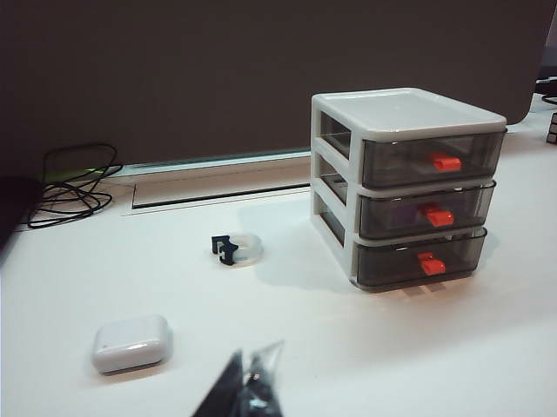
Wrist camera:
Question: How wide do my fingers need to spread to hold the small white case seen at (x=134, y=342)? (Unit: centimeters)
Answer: Roughly 3.6 cm.

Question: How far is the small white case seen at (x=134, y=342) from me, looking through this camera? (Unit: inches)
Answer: Somewhere near 11.8 in.

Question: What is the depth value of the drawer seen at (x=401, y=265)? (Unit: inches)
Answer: Looks like 14.4 in.

